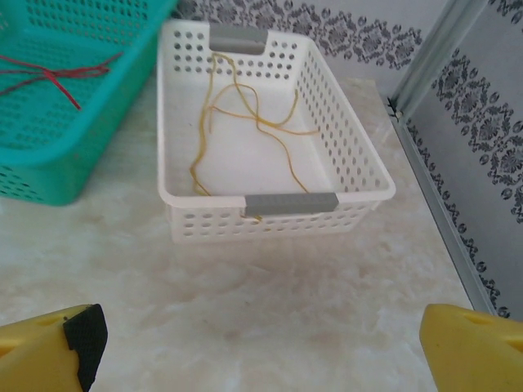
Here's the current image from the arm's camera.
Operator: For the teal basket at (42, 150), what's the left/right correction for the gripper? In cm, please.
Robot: 14.5 to the left
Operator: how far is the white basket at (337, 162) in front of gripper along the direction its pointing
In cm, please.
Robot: 29.6
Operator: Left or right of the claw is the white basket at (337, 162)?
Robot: right
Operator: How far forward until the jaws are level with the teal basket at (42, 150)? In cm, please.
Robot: 13.6
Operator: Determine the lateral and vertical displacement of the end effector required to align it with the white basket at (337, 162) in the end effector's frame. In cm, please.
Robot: 9.1 to the right; 5.6 down
